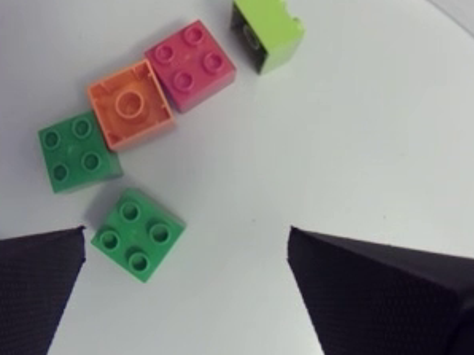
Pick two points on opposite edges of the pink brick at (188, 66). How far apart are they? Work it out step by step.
Real span: about 3.3 cm
Endpoints: (161, 84), (220, 46)
Span in the image = sqrt((220 - 161)^2 + (84 - 46)^2) = 70 px
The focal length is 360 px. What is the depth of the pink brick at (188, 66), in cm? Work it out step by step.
Distance = focal length * real span / span in the image = 360 * 3.3 / 70 = 17.0 cm
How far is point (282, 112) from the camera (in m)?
0.178
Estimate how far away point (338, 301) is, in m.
0.075
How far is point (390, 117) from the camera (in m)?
0.174
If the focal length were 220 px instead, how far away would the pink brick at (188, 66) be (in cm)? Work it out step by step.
Distance = focal length * real span / span in the image = 220 * 3.3 / 70 = 10.4 cm
